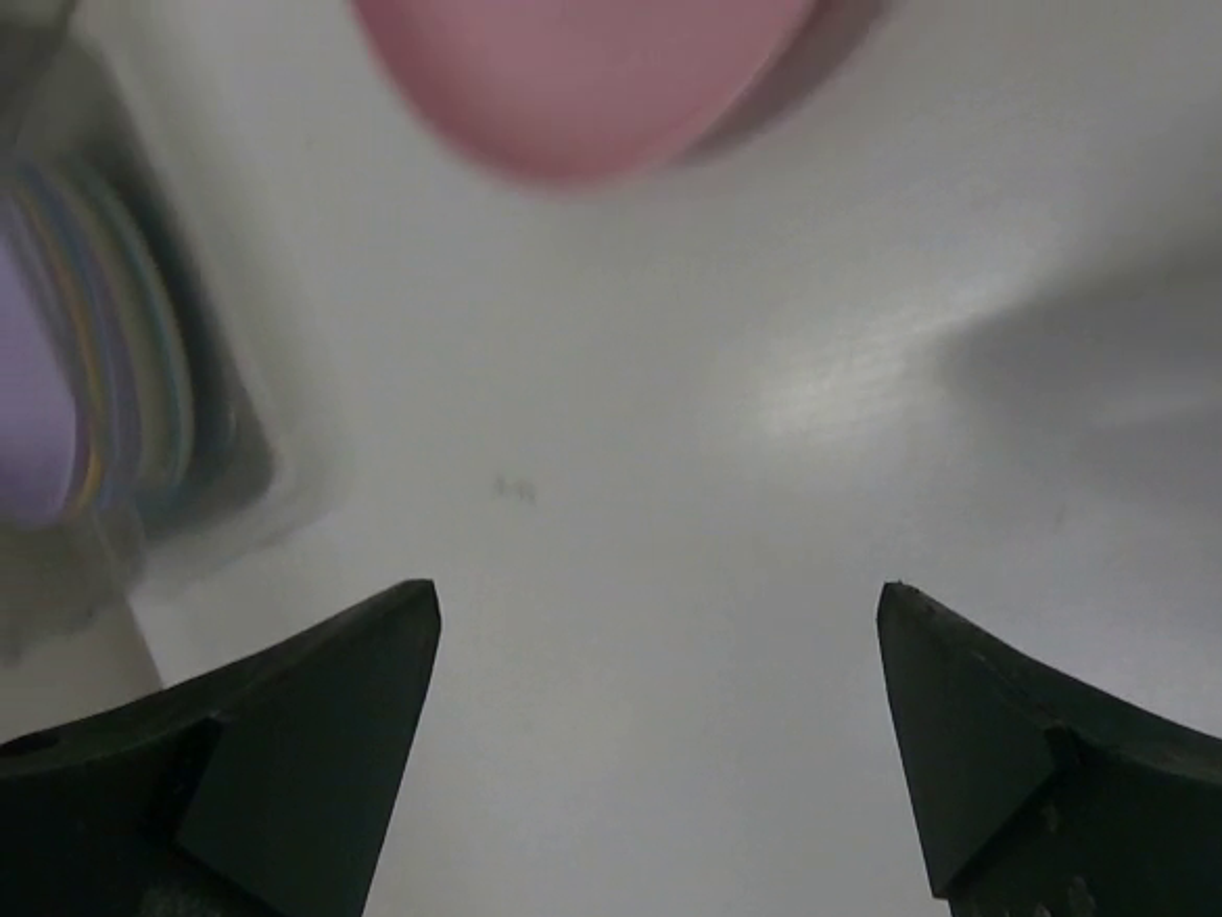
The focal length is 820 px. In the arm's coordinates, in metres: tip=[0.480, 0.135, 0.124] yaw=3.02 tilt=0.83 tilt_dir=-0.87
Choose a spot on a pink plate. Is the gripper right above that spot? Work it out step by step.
Pink plate: pixel (558, 92)
Where the gripper would land: (898, 468)
Gap right in the image ≈ -0.115 m
Gap up in the image ≈ 0.100 m
Image right, in the arm's axes = (cos(yaw), sin(yaw)) = (cos(3.02), sin(3.02)) = (-0.993, 0.121)
Image up, in the arm's axes = (-sin(yaw), cos(yaw)) = (-0.121, -0.993)
Move = gap right × image right + gap up × image up = -0.115 × (-0.993, 0.121) + 0.100 × (-0.121, -0.993) = (0.102, -0.113) m
Target = tip + move = (0.480, 0.135) + (0.102, -0.113) = (0.582, 0.022) m
Distance to move = √(0.102² + (-0.113)²) = 0.152 m
Lined up (within 0.02 m)? 0.152 ≥ 0.02, so no
